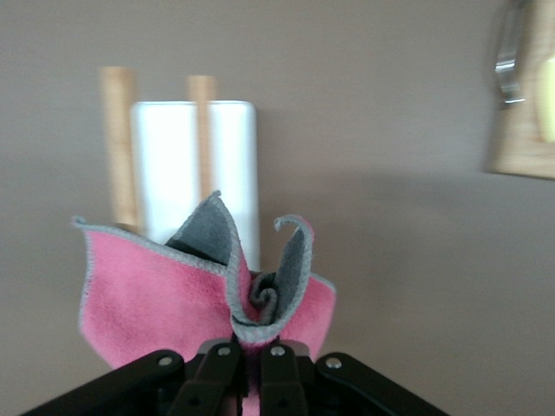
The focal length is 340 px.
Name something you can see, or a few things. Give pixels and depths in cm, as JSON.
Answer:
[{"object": "cloth", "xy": [148, 299], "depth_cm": 16.4}]

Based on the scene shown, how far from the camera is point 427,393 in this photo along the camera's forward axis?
37.1 cm

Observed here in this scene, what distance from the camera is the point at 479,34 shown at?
0.312 metres

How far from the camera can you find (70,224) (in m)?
0.325

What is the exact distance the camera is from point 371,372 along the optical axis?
0.349 feet

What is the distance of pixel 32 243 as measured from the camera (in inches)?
12.82

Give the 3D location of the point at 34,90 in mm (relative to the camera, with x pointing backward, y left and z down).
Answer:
(-303, 224, -110)

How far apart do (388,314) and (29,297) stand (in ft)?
1.208

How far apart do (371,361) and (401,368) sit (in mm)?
34

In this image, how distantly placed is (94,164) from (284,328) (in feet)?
0.889

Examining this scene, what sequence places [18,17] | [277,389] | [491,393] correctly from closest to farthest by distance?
[277,389]
[18,17]
[491,393]

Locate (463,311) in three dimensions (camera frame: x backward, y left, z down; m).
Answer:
(-0.357, -0.196, 0.107)

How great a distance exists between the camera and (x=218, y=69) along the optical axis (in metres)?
0.307

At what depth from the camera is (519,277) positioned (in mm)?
353

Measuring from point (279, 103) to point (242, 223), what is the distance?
0.118m

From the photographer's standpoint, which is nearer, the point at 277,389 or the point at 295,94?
the point at 277,389

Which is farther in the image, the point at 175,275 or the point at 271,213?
the point at 271,213

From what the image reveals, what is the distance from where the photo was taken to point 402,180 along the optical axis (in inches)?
13.06
